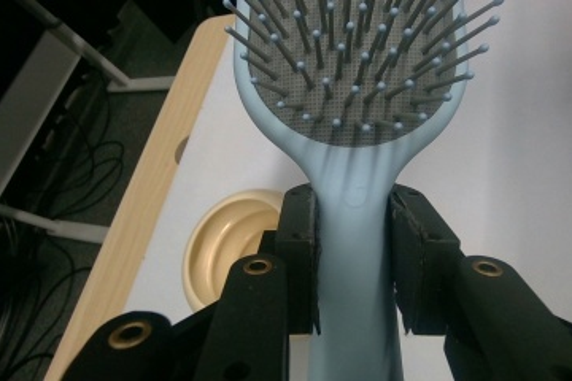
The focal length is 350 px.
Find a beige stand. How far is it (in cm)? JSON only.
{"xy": [223, 238], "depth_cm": 26.9}
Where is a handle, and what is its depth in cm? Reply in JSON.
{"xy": [355, 238], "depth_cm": 8.1}
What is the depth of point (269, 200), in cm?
23.9
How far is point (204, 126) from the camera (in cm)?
43.8
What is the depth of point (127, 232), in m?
0.436
